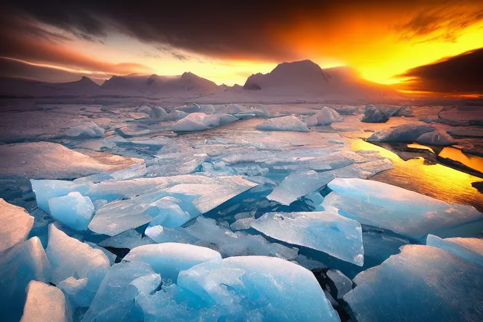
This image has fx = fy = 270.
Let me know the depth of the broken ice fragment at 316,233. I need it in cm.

Around 222.9 centimeters.

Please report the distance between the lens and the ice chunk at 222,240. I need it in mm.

About 2298 millimeters.

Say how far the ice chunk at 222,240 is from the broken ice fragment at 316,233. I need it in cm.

About 78.6 centimeters apart.

